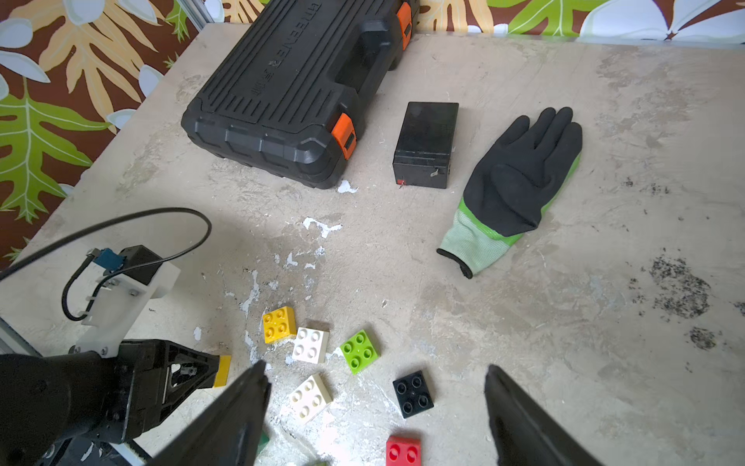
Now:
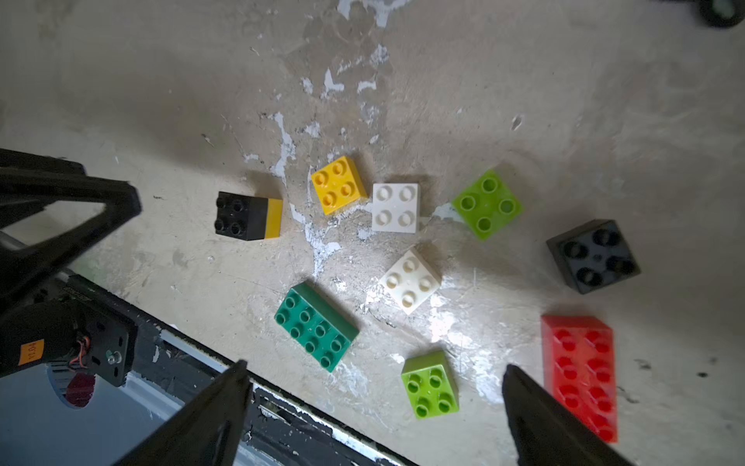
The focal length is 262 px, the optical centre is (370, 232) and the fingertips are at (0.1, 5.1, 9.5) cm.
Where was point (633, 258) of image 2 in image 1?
[430, 397]
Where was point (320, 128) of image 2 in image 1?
[278, 285]
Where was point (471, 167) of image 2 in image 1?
[359, 325]
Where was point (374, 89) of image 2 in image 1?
[313, 269]
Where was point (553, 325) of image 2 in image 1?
[390, 442]
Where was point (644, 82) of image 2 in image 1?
[443, 294]
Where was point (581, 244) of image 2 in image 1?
[404, 383]
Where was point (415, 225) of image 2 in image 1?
[317, 358]
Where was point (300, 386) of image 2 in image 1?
out of view
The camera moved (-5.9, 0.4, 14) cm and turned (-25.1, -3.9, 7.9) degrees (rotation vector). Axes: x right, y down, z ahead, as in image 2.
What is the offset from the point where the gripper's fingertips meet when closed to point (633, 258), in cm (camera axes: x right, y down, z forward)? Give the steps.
Match in image 1: (430, 397)
Lens distortion: small
Corrected for the turn = (430, 397) rotated by (25.1, 3.9, -7.9) degrees = (451, 257)
Disparity in x = 451 - 633 = -182 px
Pixels from centre = 451 - 370 = 81 px
Depth = (focal length * move right - pixels from centre * move ahead) / disparity = (262 * (-5.9) - 81 * 14) / (-182) = (-1545.8 - 1134) / (-182) = -2679.8 / (-182) = 14.7 cm
Right of the camera = (x - centre x) * depth / focal length = (633 - 370) * 14.7 / 262 = 14.8 cm
Down from the camera = (y - centre y) * depth / focal length = (258 - 232) * 14.7 / 262 = 1.5 cm
From the fingertips = (right, down, depth) - fingertips = (14.8, 1.5, 14.7) - (0.1, 5.1, 9.5) = (14.7, -3.6, 5.2) cm
If I closed now, would that point be between the fingertips? no
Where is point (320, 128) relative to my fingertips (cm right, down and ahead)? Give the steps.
Match in image 1: (278, 285)
Lens distortion: small, but non-square pixels can throw off triangulation
Depth ≈ 21.9 cm
Right of the camera ≈ -4.2 cm
Down from the camera ≈ -8.0 cm
From the fingertips = (right, down, depth) - fingertips = (-4.2, -8.0, 21.9) - (0.1, 5.1, 9.5) = (-4.3, -13.1, 12.4) cm
If I closed now, would that point be between the fingertips? no
